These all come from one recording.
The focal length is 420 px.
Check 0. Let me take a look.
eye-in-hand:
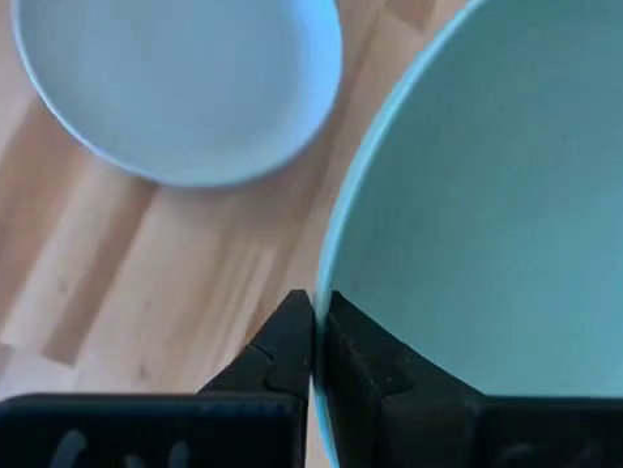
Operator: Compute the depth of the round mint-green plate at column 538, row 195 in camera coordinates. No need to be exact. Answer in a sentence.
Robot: Measured from the camera, the round mint-green plate at column 538, row 195 is 14 cm away.
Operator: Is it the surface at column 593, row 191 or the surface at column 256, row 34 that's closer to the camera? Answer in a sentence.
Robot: When the surface at column 593, row 191 and the surface at column 256, row 34 are compared by distance to the camera, the closer is the surface at column 593, row 191.
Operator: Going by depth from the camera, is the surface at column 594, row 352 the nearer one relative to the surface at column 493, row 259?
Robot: No
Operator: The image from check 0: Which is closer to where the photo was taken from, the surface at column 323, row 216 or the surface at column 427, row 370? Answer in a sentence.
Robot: Of the surface at column 323, row 216 and the surface at column 427, row 370, the one in front from the camera's view is the surface at column 427, row 370.
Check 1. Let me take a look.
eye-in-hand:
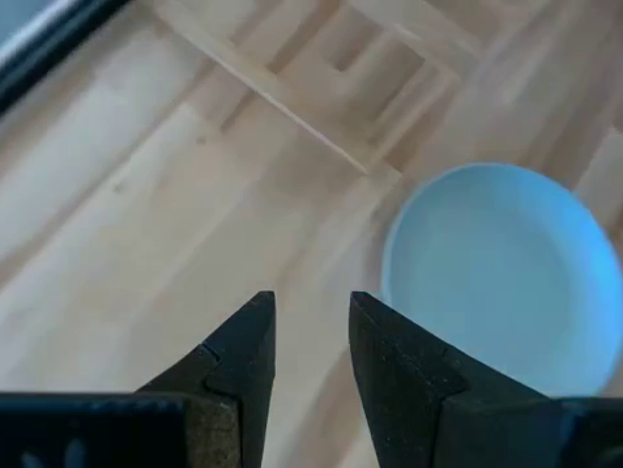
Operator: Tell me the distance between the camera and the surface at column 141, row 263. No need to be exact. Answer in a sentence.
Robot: The distance from the camera to the surface at column 141, row 263 is 31 cm.
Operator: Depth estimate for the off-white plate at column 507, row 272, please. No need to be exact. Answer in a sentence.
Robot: The camera sees the off-white plate at column 507, row 272 at a depth of 36 cm.
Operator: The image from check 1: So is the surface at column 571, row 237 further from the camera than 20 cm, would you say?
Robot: Yes
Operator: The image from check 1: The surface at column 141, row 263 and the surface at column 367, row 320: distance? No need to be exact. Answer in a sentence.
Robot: The direct distance between the surface at column 141, row 263 and the surface at column 367, row 320 works out to 26 cm.
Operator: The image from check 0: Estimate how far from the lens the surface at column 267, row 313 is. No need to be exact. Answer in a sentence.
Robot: The surface at column 267, row 313 lies at roughly 28 cm from the camera.
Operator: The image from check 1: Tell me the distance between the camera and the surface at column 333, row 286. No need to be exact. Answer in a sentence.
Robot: The surface at column 333, row 286 sits 33 cm from the camera.
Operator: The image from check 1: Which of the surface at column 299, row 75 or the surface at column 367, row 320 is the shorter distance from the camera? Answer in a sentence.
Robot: Of the surface at column 299, row 75 and the surface at column 367, row 320, the lower depth value goes to the surface at column 367, row 320.
